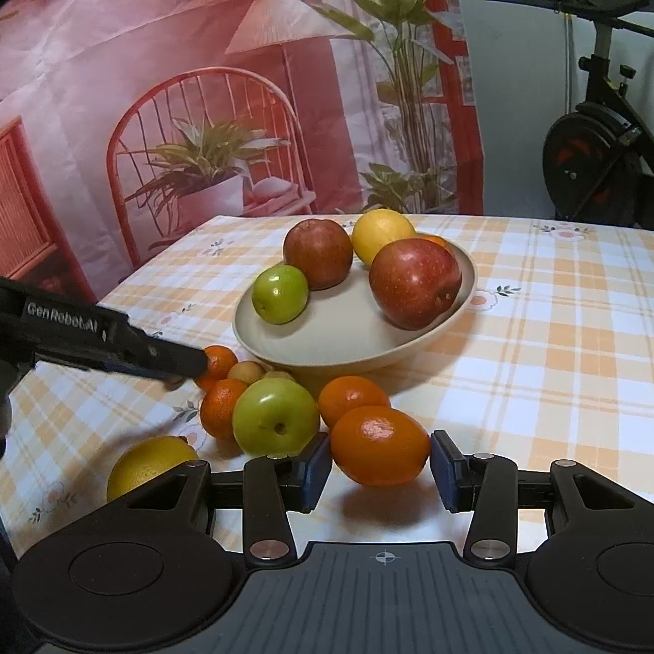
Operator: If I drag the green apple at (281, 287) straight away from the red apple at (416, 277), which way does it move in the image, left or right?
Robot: left
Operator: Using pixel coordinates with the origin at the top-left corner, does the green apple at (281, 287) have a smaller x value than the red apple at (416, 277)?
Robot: yes
